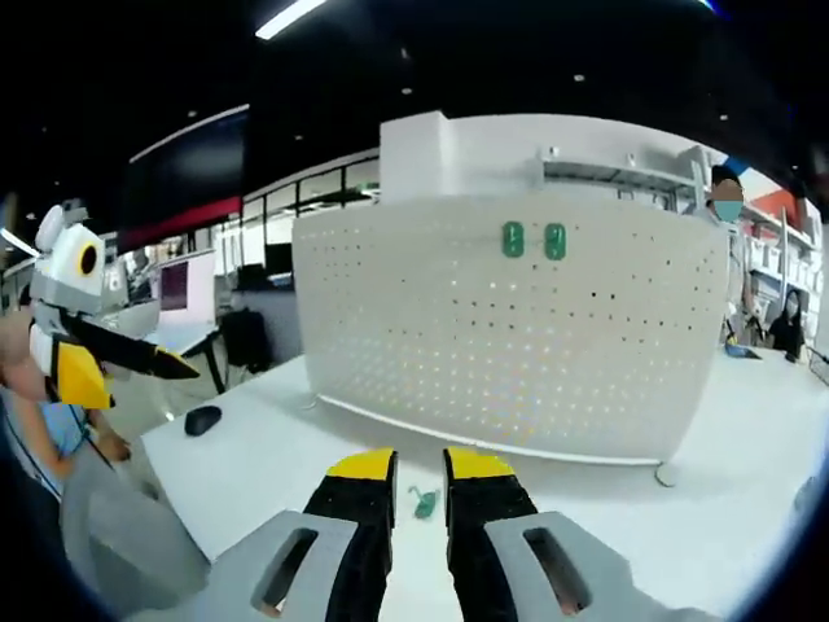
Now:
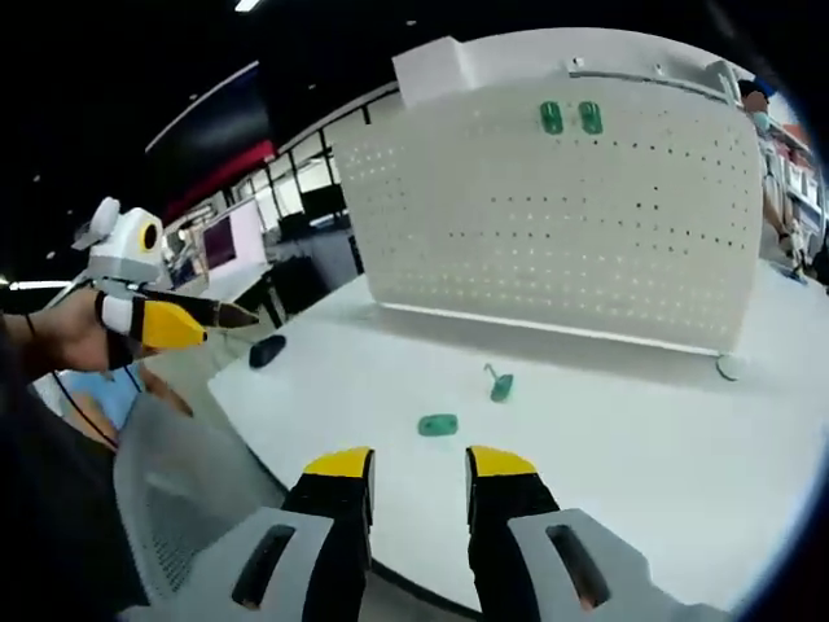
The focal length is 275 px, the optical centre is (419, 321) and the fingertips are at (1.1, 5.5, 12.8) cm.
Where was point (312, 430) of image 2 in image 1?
[240, 518]
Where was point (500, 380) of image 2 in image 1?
[425, 497]
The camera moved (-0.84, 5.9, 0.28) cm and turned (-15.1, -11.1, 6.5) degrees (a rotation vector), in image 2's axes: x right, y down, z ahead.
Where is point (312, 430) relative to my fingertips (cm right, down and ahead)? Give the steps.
In image 1: (240, 518)
Lens distortion: too large to triangulate
Depth by eye ≈ 32.0 cm
Right of the camera ≈ -13.9 cm
Down from the camera ≈ 14.4 cm
From the fingertips = (right, down, depth) − fingertips = (-13.9, 14.4, 32.0) − (1.1, 5.5, 12.8) = (-15.0, 8.9, 19.2) cm
Would the fingertips close on that exact spot? no
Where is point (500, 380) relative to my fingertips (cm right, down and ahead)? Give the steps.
In image 1: (425, 497)
Lens distortion: too large to triangulate
Depth by eye ≈ 32.7 cm
Right of the camera ≈ 10.1 cm
Down from the camera ≈ 7.4 cm
From the fingertips = (right, down, depth) − fingertips = (10.1, 7.4, 32.7) − (1.1, 5.5, 12.8) = (9.0, 1.9, 19.9) cm
Would the fingertips close on that exact spot? no
